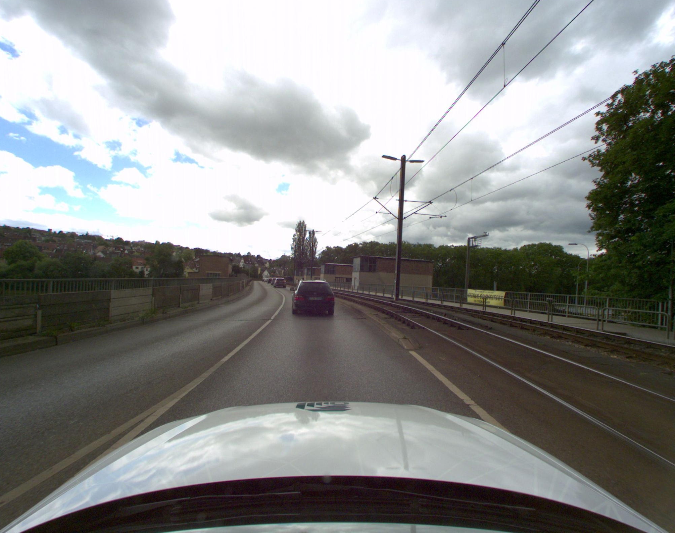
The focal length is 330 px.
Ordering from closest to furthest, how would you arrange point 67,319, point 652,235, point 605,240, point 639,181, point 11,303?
point 11,303, point 67,319, point 652,235, point 639,181, point 605,240

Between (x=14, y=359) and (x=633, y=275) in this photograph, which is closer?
(x=14, y=359)

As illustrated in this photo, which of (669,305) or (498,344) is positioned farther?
(669,305)

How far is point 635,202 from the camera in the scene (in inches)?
605

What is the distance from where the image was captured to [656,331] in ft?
42.9

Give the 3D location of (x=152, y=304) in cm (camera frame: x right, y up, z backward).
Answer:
(-659, -133, -1106)

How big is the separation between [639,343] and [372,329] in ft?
24.2

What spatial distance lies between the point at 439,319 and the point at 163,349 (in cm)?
944

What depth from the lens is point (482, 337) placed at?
26.7 feet

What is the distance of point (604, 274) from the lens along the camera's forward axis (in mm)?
15152

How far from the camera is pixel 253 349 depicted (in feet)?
22.5

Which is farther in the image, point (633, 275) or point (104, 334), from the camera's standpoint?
point (633, 275)

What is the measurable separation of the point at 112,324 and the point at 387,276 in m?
47.2

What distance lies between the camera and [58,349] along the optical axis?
643 centimetres

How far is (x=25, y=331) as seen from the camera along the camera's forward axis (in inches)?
260

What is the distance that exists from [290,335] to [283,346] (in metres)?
1.38

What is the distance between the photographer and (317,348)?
706 centimetres

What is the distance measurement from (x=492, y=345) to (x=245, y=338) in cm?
572

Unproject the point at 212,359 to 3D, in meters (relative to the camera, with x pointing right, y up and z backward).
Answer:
(-2.39, -1.74, -5.96)

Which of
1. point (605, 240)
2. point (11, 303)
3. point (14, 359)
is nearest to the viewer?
point (14, 359)

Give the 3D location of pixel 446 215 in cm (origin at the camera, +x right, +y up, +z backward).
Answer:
(716, 333, -2231)

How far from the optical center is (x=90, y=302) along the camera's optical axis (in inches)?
328

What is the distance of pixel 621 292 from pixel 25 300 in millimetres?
22063
